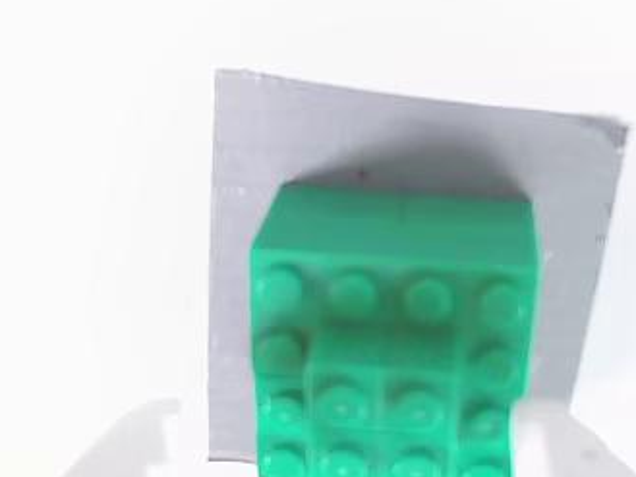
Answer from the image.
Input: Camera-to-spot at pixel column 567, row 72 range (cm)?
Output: 12.3 cm
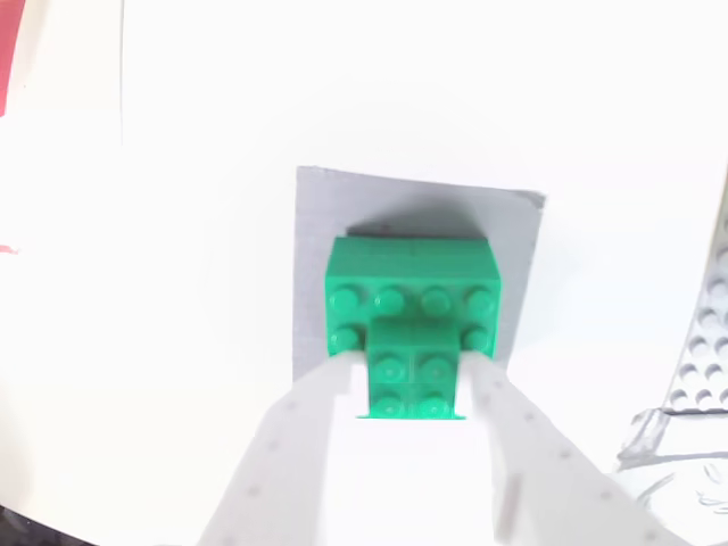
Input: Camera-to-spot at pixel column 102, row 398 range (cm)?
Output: 15.7 cm
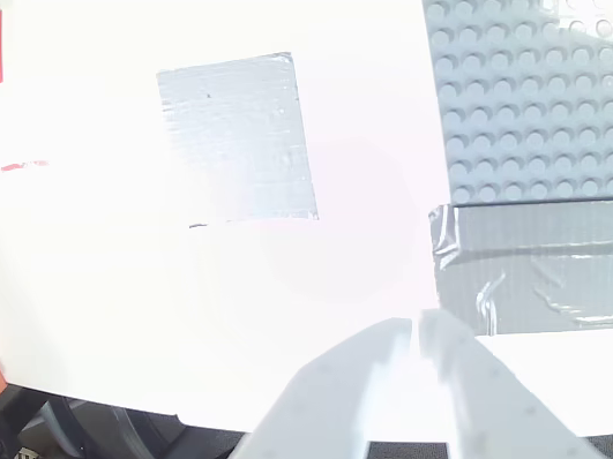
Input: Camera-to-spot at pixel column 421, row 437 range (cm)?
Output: 24.4 cm
